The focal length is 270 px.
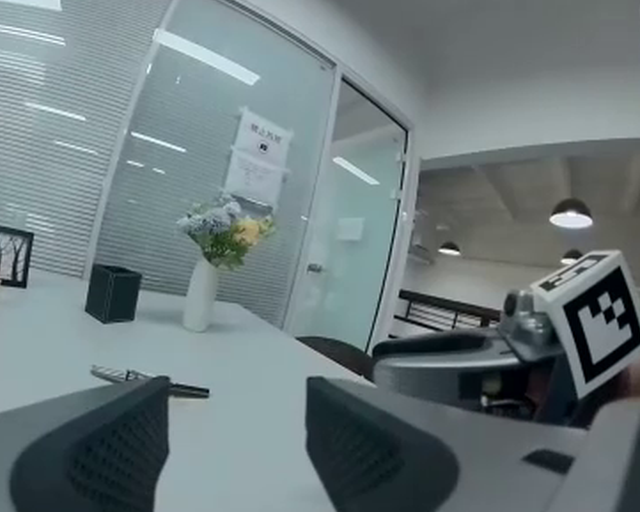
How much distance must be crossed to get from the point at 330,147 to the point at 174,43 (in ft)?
3.507

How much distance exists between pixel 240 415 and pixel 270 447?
0.224ft

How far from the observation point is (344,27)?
169.9 cm

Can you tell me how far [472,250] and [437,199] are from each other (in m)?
0.962

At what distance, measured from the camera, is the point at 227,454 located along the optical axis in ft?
0.780

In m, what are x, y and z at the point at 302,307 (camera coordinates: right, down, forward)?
(-0.108, 0.337, 1.759)

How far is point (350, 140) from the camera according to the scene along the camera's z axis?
192.5cm

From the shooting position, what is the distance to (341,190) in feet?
6.268

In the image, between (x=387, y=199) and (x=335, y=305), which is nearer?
(x=335, y=305)

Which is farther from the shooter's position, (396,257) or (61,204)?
(396,257)

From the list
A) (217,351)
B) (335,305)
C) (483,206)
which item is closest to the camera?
(217,351)

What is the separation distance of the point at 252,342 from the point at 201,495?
482 millimetres

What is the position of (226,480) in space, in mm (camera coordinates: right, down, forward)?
(-73, 215, 199)

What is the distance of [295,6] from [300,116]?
32.42 inches

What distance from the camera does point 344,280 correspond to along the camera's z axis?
6.711ft

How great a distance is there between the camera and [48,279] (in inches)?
21.40

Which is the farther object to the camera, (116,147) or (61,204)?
(116,147)

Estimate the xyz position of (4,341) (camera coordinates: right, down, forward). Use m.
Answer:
(-0.445, 0.135, 0.206)

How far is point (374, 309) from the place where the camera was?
223.3 centimetres

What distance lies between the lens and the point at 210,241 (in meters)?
0.580

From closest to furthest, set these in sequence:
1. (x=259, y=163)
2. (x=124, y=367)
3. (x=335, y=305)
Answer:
(x=124, y=367)
(x=259, y=163)
(x=335, y=305)

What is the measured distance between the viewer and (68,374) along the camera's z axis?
23.2 centimetres

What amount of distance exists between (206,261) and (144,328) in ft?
0.713
